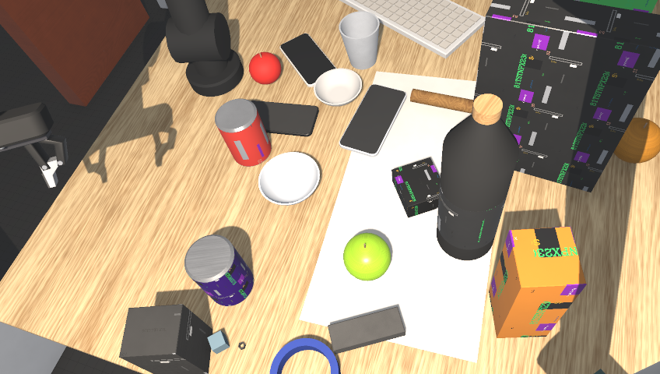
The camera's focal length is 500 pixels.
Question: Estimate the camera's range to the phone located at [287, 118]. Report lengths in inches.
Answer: Approximately 38.1 inches

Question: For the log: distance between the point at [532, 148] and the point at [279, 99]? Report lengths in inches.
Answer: Approximately 19.2 inches

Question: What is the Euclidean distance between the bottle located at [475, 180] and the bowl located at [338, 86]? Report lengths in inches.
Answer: Approximately 18.9 inches

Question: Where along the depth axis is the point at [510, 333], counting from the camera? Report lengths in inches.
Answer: Approximately 27.0 inches

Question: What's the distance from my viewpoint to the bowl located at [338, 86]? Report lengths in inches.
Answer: Approximately 39.2 inches

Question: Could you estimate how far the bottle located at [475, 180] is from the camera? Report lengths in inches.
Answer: Approximately 23.0 inches

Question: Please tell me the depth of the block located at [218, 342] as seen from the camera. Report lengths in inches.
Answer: Approximately 29.2 inches

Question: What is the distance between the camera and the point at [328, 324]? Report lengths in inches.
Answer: Approximately 29.6 inches

